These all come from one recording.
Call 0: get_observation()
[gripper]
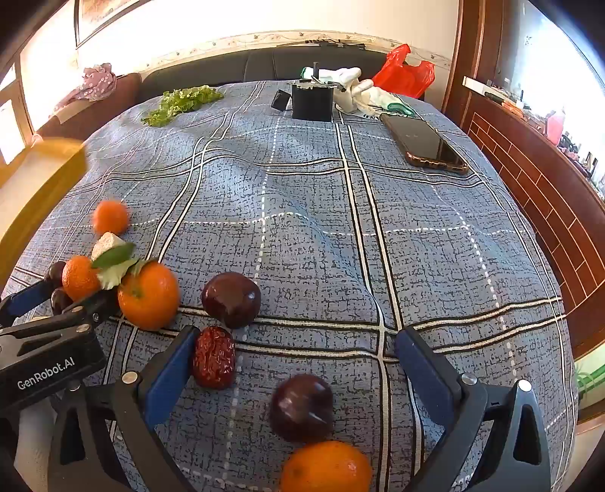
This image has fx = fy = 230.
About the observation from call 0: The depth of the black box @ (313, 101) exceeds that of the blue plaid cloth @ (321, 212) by 8.7cm.
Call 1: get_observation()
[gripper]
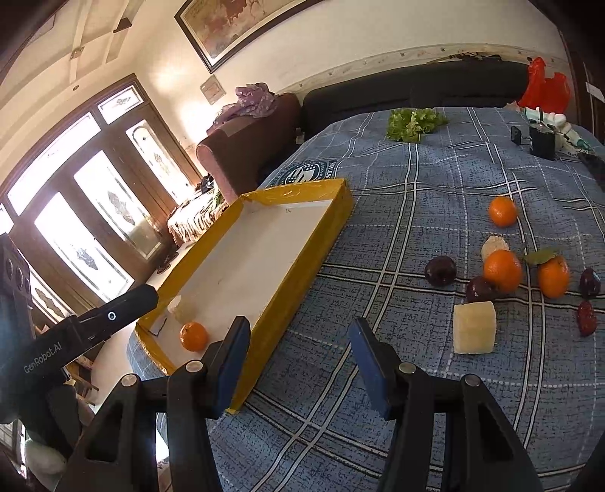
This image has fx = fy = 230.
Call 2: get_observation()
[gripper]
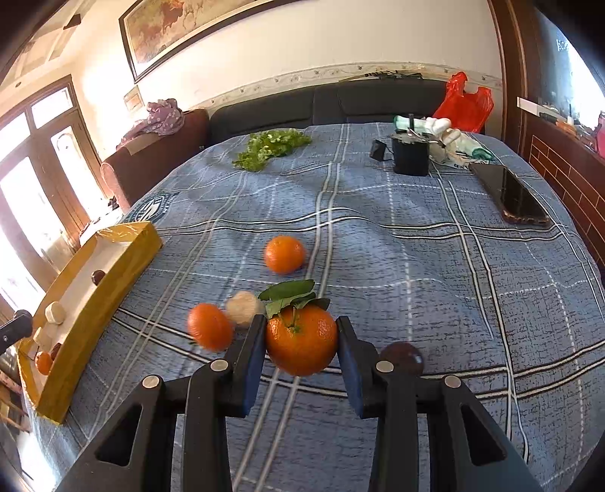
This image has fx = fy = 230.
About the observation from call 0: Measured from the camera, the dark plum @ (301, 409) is 7.4cm away.
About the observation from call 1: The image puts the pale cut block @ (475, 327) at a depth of 11.5cm.
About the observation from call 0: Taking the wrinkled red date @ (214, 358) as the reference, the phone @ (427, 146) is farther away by 12.1cm.
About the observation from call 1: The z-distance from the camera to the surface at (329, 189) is 32.6cm.
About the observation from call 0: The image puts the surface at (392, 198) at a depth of 16.7cm.
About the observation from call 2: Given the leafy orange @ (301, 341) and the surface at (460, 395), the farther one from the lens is the leafy orange @ (301, 341).
